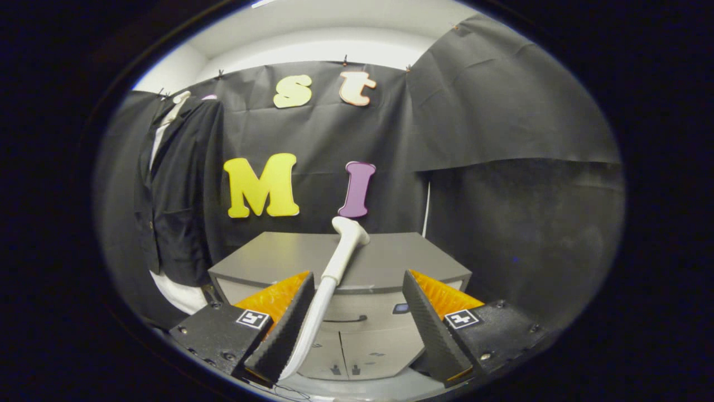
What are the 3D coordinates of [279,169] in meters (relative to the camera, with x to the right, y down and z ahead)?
(-0.370, -0.174, 0.730)

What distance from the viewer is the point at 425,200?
2.567 ft

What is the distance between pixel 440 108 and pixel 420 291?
0.699 metres

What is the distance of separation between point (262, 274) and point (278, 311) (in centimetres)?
25.4

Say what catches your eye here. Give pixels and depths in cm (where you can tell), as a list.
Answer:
- white steamer wand (334, 274): 26.1 cm
- grey cabinet (385, 262): 36.2 cm
- dark jacket (178, 207)

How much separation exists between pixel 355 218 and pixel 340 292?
59.0cm

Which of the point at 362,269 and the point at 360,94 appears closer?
the point at 362,269

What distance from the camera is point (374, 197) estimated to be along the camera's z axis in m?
0.842

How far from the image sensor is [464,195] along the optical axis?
541mm

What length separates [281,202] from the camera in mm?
752

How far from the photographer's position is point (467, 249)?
1.703ft

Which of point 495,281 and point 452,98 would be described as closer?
point 495,281

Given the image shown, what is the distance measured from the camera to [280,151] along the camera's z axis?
28.51 inches

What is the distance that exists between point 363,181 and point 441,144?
38.9 cm

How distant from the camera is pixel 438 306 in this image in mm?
86

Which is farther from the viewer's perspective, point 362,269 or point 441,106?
point 441,106

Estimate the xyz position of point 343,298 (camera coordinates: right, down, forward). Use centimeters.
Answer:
(-3.2, 18.7, 26.6)

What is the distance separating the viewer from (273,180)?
731mm
